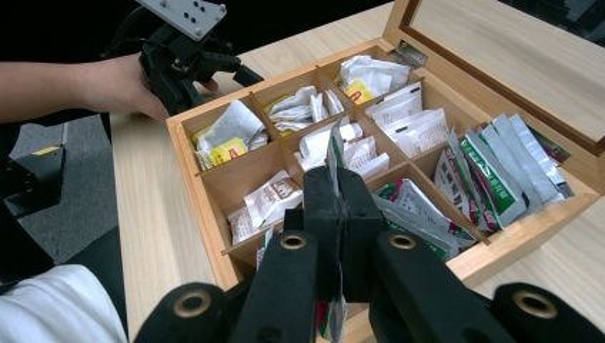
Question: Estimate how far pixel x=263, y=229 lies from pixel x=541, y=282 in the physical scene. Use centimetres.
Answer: 21.1 cm

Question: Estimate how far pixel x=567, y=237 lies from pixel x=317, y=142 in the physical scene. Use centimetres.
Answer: 21.5 cm

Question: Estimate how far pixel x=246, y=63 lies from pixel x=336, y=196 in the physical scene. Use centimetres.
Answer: 40.3 cm

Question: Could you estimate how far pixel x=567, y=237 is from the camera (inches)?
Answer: 9.7 in

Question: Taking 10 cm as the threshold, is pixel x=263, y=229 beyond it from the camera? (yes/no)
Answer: Yes

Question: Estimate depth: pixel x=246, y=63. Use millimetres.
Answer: 449 mm

